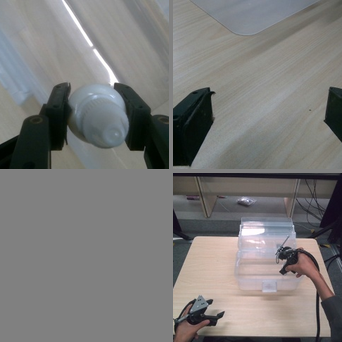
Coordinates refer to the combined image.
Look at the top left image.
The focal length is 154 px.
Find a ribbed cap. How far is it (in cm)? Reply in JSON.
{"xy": [98, 117], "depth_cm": 6.9}
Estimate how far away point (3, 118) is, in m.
0.23
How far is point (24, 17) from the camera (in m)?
0.22
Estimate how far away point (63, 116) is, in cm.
7.8
